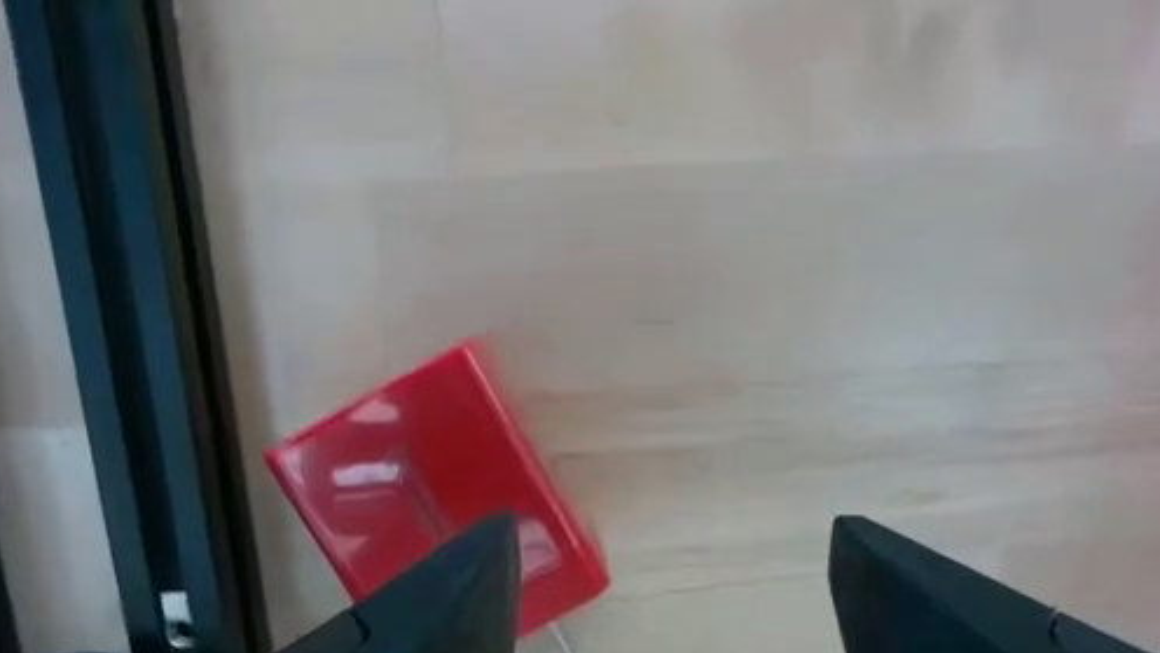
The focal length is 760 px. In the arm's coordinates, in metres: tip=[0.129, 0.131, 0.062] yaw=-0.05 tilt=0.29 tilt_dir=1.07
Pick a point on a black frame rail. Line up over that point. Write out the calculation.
Black frame rail: at (85, 352)
Spot straight below the gripper: (607, 483)
Offset right in the picture ≈ -0.109 m
Offset up in the picture ≈ 0.031 m
Picture right, in the arm's axes = (cos(yaw), sin(yaw)) = (cos(-0.05), sin(-0.05)) = (0.999, -0.050)
Picture up, in the arm's axes = (-sin(yaw), cos(yaw)) = (0.050, 0.999)
Move = offset right · picture right + offset up · picture up = -0.109 · (0.999, -0.050) + 0.031 · (0.050, 0.999) = (-0.107, 0.036) m
Target = tip + move = (0.129, 0.131) + (-0.107, 0.036) = (0.022, 0.167) m
Length of the move = √((-0.107)² + 0.036²) = 0.113 m
Lined up before moving (within 0.02 m)? 0.113 ≥ 0.02, so no
